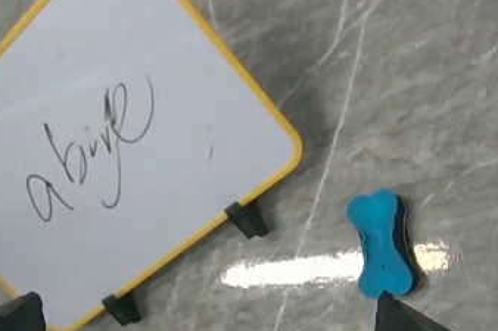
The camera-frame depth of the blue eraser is 39.1cm.
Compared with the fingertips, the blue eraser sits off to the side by 10.6cm right.
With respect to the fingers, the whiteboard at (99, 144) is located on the left.
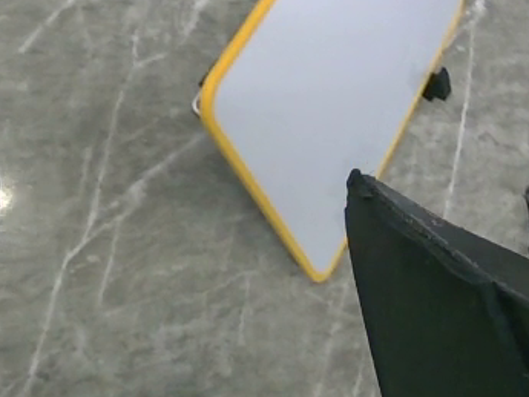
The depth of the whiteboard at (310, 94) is 37.1cm.
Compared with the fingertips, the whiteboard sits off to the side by 7.5cm right.
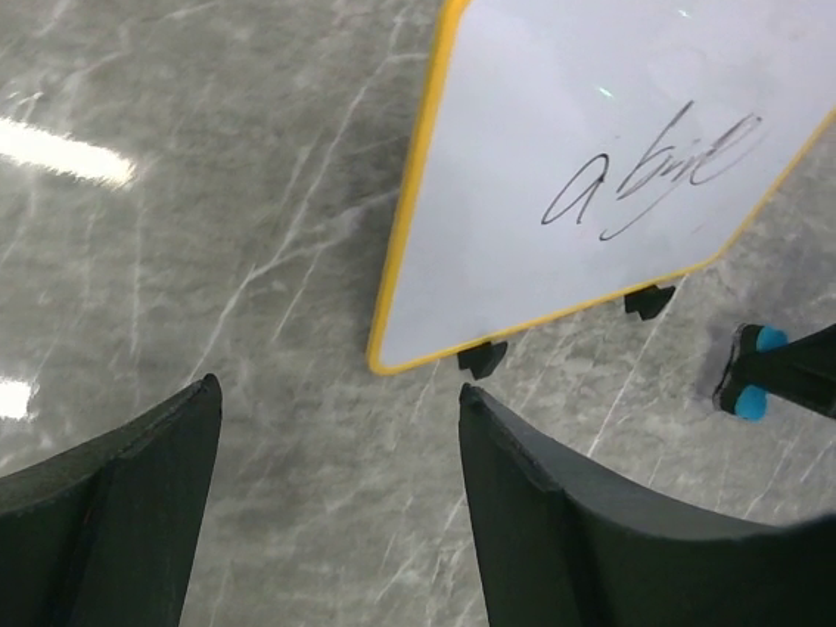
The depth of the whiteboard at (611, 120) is 24.8cm.
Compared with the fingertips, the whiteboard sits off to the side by 11.2cm right.
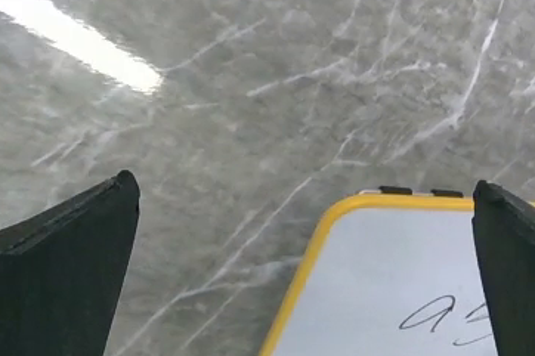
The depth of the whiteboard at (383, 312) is 35.6cm.
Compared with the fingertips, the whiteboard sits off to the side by 4.0cm right.
